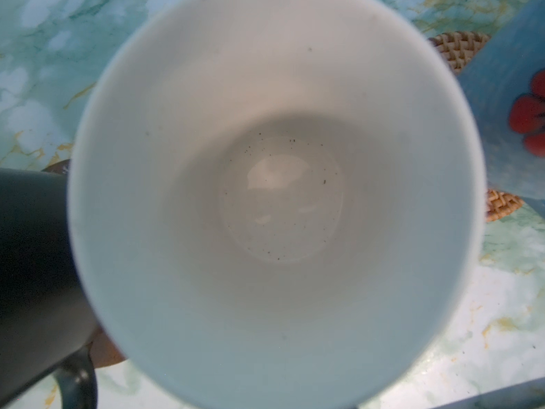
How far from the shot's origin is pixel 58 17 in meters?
0.14

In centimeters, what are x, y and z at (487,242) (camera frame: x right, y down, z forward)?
(13.2, 2.2, 13.8)

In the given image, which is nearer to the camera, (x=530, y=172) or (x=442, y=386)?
(x=530, y=172)

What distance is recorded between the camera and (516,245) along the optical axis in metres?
0.14

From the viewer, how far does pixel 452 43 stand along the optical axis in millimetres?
129

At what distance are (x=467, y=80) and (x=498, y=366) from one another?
15.9cm

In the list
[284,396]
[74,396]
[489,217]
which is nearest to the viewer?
[284,396]

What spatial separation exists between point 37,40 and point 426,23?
0.24m

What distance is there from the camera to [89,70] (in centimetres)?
14.4

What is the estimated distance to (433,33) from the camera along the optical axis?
13.5 centimetres

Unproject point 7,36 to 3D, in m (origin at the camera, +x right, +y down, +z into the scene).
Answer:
(-0.164, -0.097, 0.146)

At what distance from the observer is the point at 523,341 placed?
0.14 meters

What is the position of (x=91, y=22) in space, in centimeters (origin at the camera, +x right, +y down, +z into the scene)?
(-11.3, -10.6, 14.3)

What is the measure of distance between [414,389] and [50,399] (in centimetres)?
21.8

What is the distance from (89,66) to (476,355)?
290mm

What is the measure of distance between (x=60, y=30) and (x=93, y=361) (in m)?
0.19

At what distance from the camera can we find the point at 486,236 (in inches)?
5.42

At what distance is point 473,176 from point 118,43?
7.47 inches

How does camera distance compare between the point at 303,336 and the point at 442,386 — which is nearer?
the point at 303,336

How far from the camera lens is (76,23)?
0.472 feet

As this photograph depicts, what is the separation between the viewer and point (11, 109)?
147 mm

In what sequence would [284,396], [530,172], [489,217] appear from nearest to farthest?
[284,396]
[530,172]
[489,217]

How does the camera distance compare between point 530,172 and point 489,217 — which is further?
point 489,217
